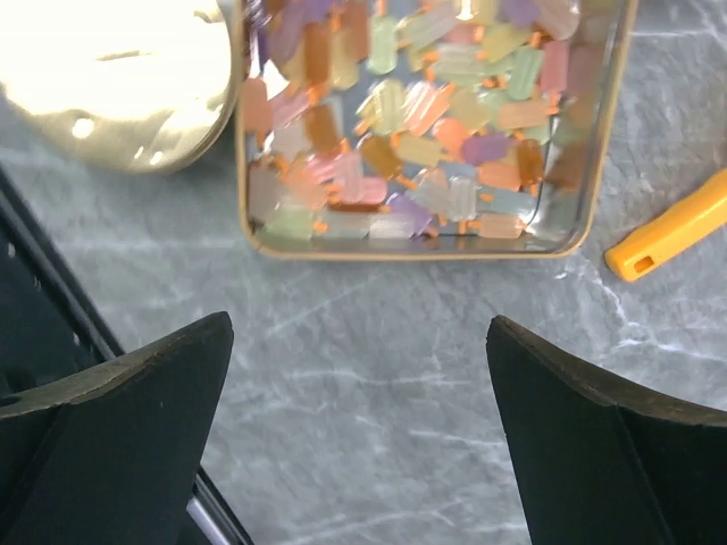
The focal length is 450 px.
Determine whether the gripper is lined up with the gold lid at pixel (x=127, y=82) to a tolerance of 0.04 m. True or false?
false
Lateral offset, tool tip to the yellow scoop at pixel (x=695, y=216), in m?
0.212 m to the right
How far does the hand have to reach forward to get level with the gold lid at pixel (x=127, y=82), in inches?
~3.0 in
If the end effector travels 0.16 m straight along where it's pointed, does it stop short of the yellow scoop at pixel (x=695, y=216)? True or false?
false
